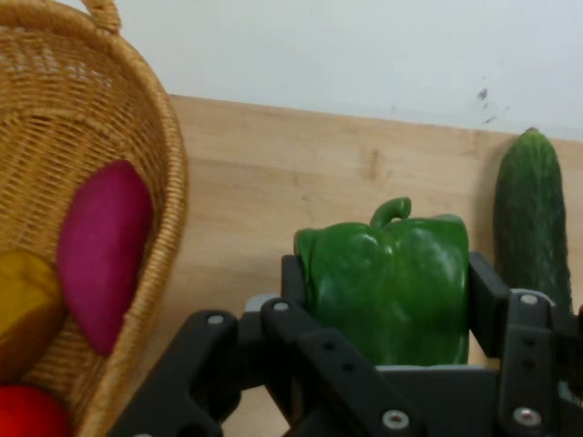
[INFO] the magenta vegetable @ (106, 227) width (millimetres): 46
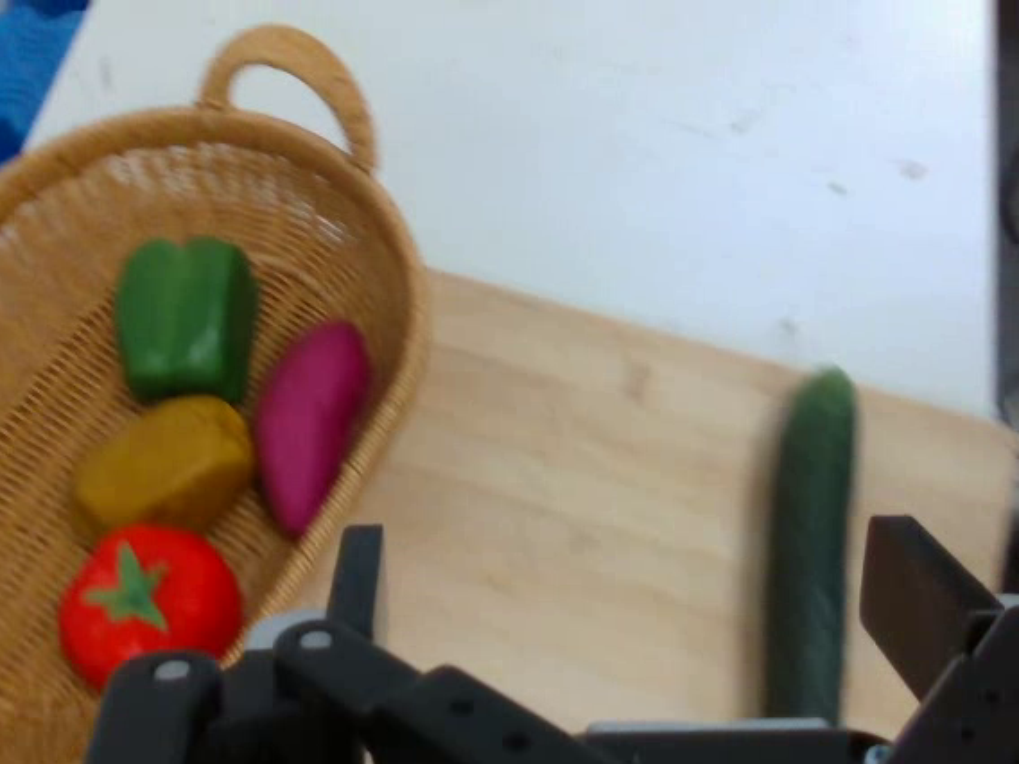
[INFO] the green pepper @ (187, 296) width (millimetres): 69
